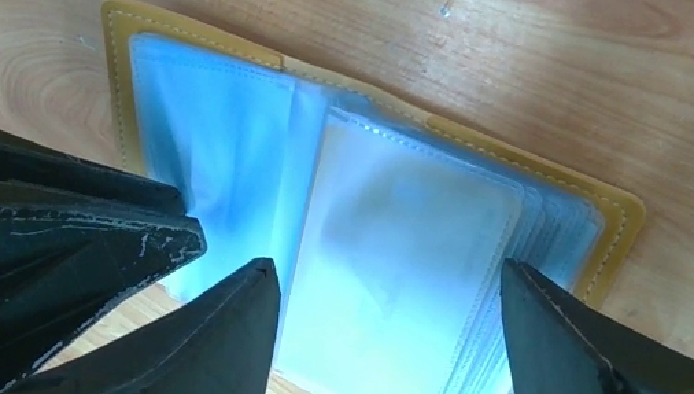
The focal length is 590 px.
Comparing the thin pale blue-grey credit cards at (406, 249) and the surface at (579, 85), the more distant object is the thin pale blue-grey credit cards at (406, 249).
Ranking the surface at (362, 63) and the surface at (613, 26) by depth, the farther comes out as the surface at (362, 63).
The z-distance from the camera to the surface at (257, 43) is 6.7 inches.
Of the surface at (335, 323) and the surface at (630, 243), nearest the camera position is the surface at (630, 243).
